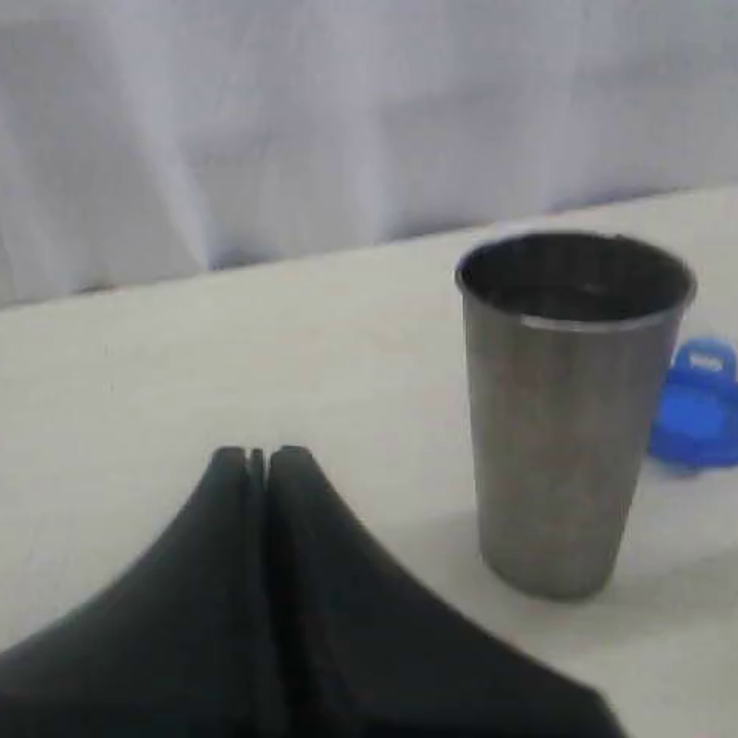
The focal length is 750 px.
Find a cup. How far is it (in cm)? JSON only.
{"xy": [565, 405], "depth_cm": 28.6}
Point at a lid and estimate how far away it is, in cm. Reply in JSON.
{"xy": [706, 411], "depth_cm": 44.0}
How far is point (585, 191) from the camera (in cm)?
72.6
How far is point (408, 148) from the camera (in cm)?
67.7
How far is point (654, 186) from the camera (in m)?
0.736
